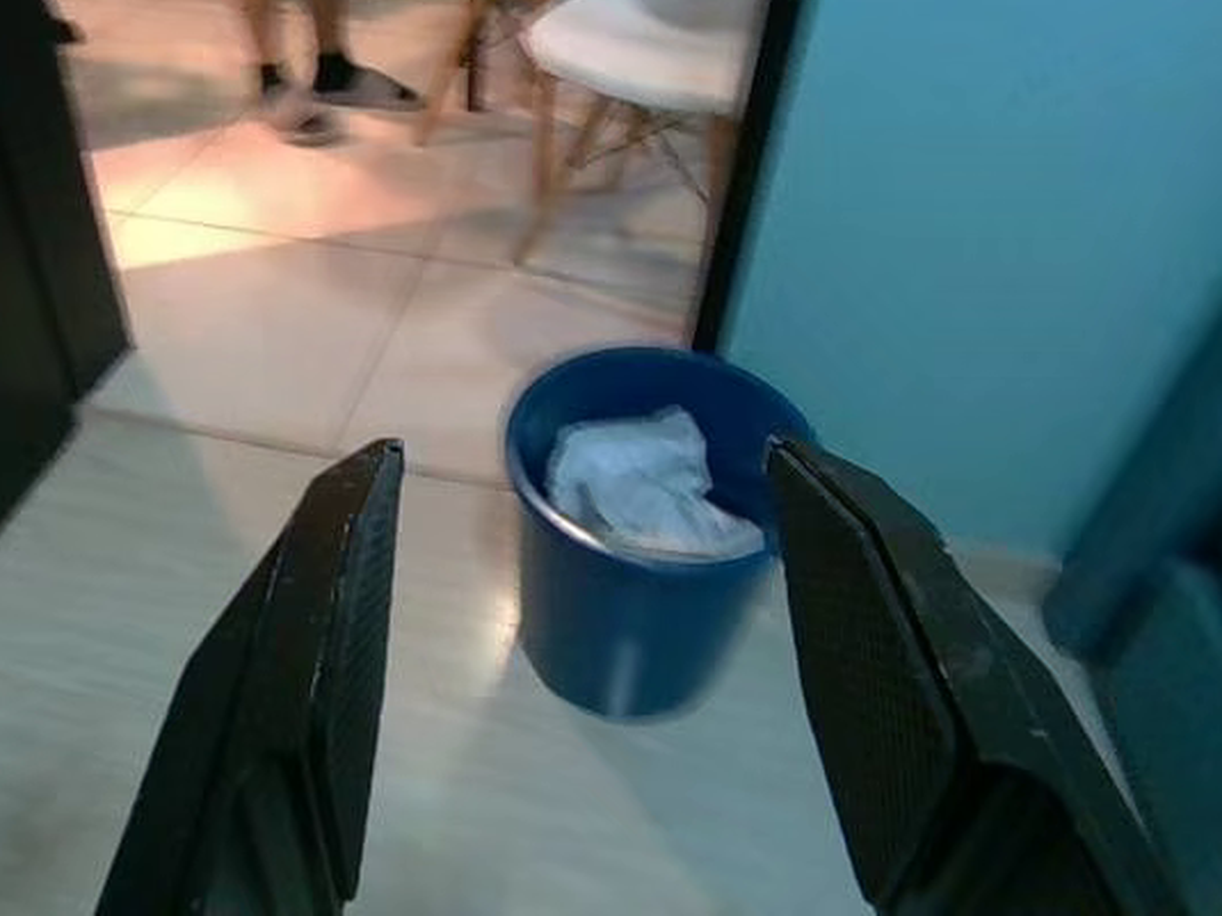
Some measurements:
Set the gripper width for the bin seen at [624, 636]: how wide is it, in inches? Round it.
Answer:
8 in.
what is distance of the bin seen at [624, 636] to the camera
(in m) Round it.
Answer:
0.79 m.
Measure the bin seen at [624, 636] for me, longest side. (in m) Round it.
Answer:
0.36 m.
